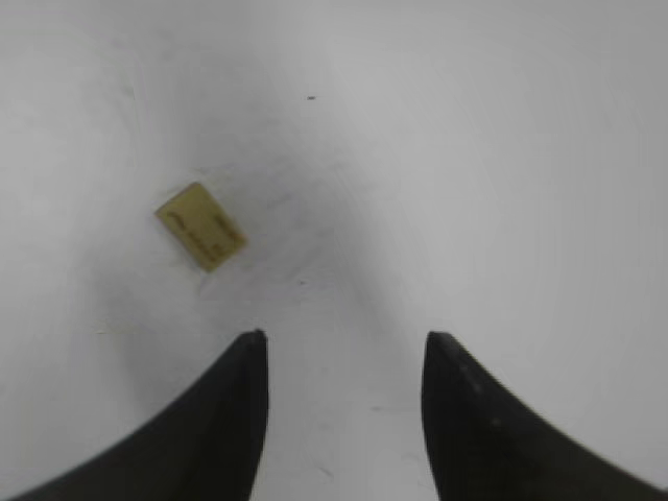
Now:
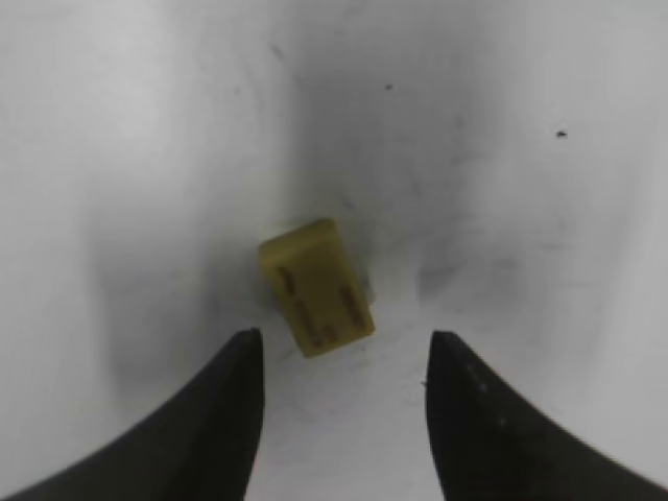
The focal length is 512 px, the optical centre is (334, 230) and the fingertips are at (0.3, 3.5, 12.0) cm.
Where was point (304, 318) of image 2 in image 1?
[196, 243]
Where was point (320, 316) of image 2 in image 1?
[208, 240]
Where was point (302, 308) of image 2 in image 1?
[193, 237]
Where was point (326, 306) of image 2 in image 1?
[208, 232]
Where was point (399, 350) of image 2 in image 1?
[269, 253]
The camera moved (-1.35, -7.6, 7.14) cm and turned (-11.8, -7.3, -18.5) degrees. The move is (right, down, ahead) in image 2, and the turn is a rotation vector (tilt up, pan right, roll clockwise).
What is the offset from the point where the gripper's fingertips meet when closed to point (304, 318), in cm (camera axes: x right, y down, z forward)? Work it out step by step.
Match in image 1: (196, 243)
Lens distortion: small
Corrected for the turn = (196, 243) rotated by (11.8, 7.3, 18.5) degrees = (281, 105)
Parallax in y = 105 - 318 = -213 px
Pixels from centre = 105 - 230 = -125 px
Depth = (focal length × move down - pixels from centre × move ahead) / parallax = (512 × (-7.6) - (-125) × 7.14) / (-213) = (-3891.2 - (-892.5)) / (-213) = -2998.7 / (-213) = 14.1 cm
Right of the camera = (x - centre x) × depth / focal length = (304 - 334) × 14.1 / 512 = -0.8 cm
Down from the camera = (y - centre y) × depth / focal length = (318 - 230) × 14.1 / 512 = 2.4 cm
Offset = (right, down, depth) - fingertips = (-0.8, 2.4, 14.1) - (0.3, 3.5, 12.0) = (-1.1, -1.1, 2.1) cm
Between the fingers? no
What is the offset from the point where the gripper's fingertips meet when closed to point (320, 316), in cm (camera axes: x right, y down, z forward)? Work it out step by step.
Match in image 1: (208, 240)
Lens distortion: small
Corrected for the turn = (208, 240) rotated by (11.8, 7.3, 18.5) degrees = (293, 106)
Parallax in y = 106 - 316 = -210 px
Pixels from centre = 106 - 230 = -124 px
Depth = (focal length × move down - pixels from centre × move ahead) / parallax = (512 × (-7.6) - (-124) × 7.14) / (-210) = (-3891.2 - (-885.36)) / (-210) = -3005.84 / (-210) = 14.3 cm
Right of the camera = (x - centre x) × depth / focal length = (320 - 334) × 14.3 / 512 = -0.4 cm
Down from the camera = (y - centre y) × depth / focal length = (316 - 230) × 14.3 / 512 = 2.4 cm
Offset = (right, down, depth) - fingertips = (-0.4, 2.4, 14.3) - (0.3, 3.5, 12.0) = (-0.7, -1.1, 2.3) cm
Between the fingers? no
